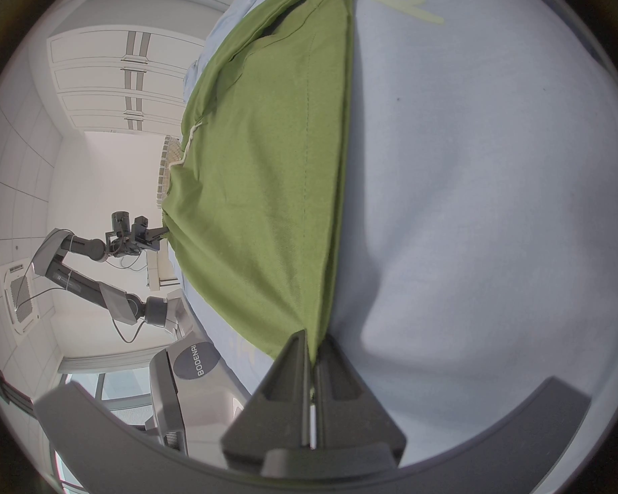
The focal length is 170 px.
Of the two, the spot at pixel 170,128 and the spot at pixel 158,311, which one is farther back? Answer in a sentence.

The spot at pixel 170,128 is further away.

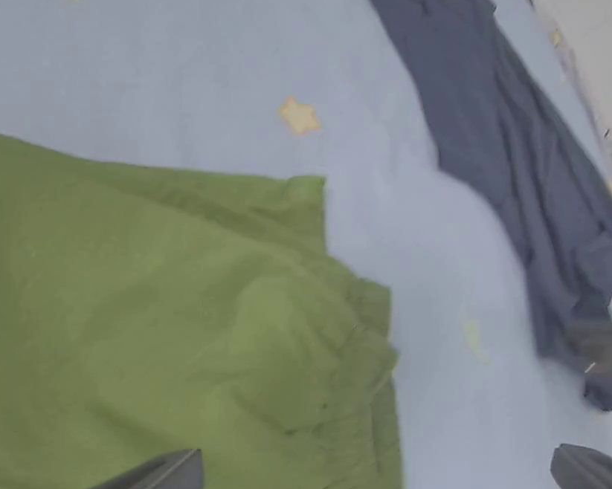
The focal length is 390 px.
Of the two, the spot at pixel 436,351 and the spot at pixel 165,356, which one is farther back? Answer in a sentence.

The spot at pixel 436,351 is further away.

